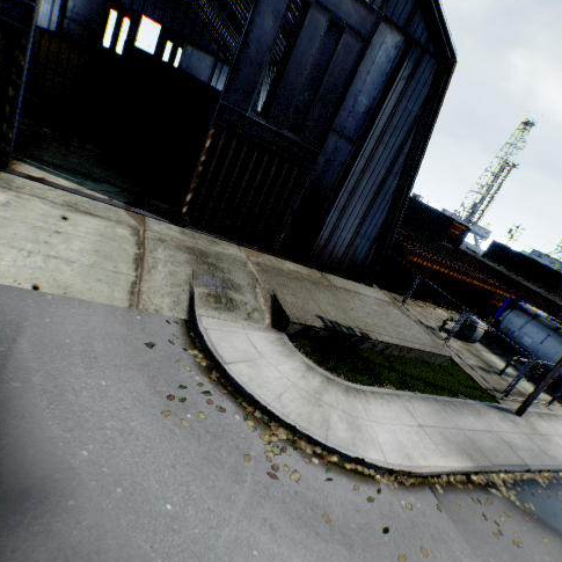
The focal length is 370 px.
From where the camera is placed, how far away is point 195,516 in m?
5.80

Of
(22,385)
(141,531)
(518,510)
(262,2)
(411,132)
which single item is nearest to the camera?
(141,531)

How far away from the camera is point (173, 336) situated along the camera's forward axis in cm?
981

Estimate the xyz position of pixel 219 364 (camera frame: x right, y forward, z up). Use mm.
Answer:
(-1503, 9286, -2095)

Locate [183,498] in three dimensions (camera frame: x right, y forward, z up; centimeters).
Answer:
(-155, 598, -352)

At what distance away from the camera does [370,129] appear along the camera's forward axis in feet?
53.3

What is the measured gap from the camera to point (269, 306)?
12.9 metres

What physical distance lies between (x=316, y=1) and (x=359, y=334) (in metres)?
12.0

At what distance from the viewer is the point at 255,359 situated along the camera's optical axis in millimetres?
10043

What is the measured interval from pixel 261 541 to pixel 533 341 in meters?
22.1

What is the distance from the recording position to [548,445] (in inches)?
509

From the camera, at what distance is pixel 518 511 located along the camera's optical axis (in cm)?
914

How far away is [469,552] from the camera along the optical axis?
7309 millimetres

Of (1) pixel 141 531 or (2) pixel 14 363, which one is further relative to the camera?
(2) pixel 14 363

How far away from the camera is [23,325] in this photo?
8.02 meters

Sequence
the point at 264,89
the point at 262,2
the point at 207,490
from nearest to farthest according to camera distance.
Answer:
the point at 207,490
the point at 262,2
the point at 264,89

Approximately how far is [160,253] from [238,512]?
852 cm

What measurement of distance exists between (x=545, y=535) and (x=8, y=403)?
12083mm

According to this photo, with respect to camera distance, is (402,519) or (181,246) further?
(181,246)

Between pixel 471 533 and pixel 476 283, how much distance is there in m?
20.9

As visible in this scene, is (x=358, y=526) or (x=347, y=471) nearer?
(x=358, y=526)

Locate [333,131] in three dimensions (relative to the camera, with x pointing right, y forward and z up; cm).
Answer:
(228, 1596, 638)

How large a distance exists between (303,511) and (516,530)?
586 cm
